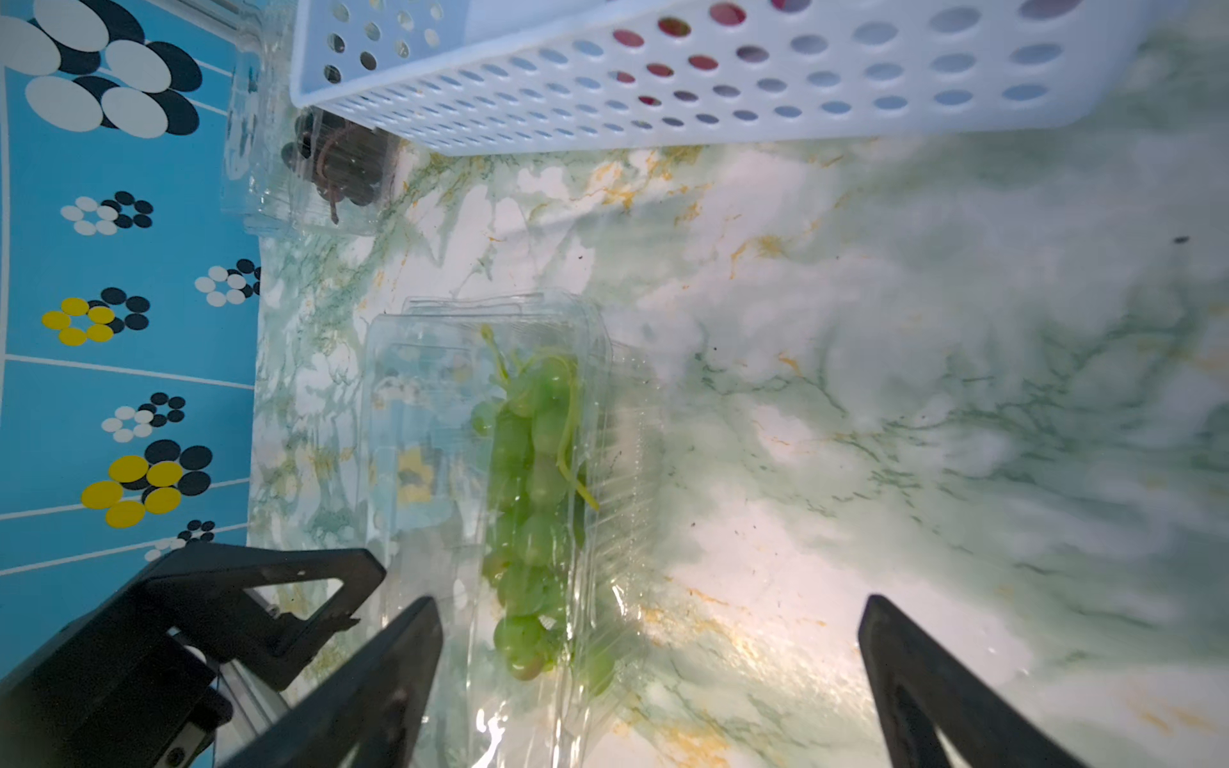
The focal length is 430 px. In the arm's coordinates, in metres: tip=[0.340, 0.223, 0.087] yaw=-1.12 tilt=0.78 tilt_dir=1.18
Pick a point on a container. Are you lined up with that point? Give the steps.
Container: pixel (535, 555)
Spot straight below the gripper: (757, 538)
Offset right in the picture ~ -0.081 m
Offset up in the picture ~ -0.012 m
Picture right, in the arm's axes = (cos(yaw), sin(yaw)) = (cos(-1.12), sin(-1.12)) = (0.436, -0.900)
Picture up, in the arm's axes = (-sin(yaw), cos(yaw)) = (0.900, 0.436)
Move = offset right * picture right + offset up * picture up = -0.081 * (0.436, -0.900) + (-0.012) * (0.900, 0.436) = (-0.046, 0.068) m
Goal = tip + move = (0.340, 0.223) + (-0.046, 0.068) = (0.294, 0.291) m
Length of the move = sqrt((-0.046)**2 + 0.068**2) = 0.082 m
Lined up (within 0.02 m)? 0.082 >= 0.02, so no
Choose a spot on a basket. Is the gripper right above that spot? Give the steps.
Basket: pixel (634, 73)
Spot straight below the gripper: (757, 538)
Offset right in the picture ~ -0.017 m
Offset up in the picture ~ 0.140 m
Picture right, in the arm's axes = (cos(yaw), sin(yaw)) = (cos(-1.12), sin(-1.12)) = (0.436, -0.900)
Picture up, in the arm's axes = (-sin(yaw), cos(yaw)) = (0.900, 0.436)
Move = offset right * picture right + offset up * picture up = -0.017 * (0.436, -0.900) + 0.140 * (0.900, 0.436) = (0.119, 0.076) m
Goal = tip + move = (0.340, 0.223) + (0.119, 0.076) = (0.459, 0.299) m
Length of the move = sqrt(0.119**2 + 0.076**2) = 0.141 m
Lined up (within 0.02 m)? 0.141 >= 0.02, so no
